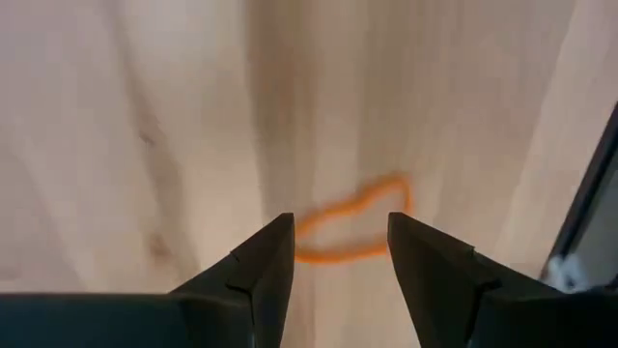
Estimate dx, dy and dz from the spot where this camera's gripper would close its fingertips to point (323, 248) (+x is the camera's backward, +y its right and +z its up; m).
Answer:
(-0.066, -0.003, -0.021)

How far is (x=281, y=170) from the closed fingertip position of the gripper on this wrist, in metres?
0.051

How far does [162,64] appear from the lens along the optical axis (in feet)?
0.392

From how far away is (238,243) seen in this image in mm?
164

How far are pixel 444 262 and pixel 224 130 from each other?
0.102 m

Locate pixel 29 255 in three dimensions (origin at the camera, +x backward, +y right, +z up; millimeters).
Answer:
(-148, -135, -38)

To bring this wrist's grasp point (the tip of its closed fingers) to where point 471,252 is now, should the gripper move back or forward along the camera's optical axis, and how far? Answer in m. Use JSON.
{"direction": "back", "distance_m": 0.034}

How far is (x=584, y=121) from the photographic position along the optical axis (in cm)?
16.4

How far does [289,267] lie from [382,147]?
8.2 centimetres

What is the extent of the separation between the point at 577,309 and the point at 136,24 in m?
0.141

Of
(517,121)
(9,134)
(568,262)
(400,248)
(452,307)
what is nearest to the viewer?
(452,307)

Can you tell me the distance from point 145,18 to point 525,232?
0.233 metres

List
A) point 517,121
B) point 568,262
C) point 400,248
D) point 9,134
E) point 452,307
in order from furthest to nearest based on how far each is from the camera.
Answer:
point 568,262
point 517,121
point 9,134
point 400,248
point 452,307

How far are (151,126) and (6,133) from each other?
0.177 feet

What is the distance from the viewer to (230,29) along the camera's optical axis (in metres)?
0.118

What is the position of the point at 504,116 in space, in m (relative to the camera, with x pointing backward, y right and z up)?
(-0.155, 0.096, 0.030)

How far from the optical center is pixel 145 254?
15.8 cm

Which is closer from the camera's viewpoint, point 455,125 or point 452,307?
point 452,307

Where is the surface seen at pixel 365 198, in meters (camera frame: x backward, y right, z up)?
(-0.164, 0.028, -0.011)

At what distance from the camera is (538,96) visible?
0.502ft

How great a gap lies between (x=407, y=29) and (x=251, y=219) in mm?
113

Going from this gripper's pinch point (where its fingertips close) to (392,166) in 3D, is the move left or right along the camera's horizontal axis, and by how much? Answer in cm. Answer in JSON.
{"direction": "right", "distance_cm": 3.1}

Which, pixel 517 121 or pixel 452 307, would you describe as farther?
pixel 517 121

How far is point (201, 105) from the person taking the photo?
12.9cm

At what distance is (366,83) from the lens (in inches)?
5.35

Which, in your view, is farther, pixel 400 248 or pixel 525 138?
pixel 525 138

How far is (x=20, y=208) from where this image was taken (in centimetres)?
13.7
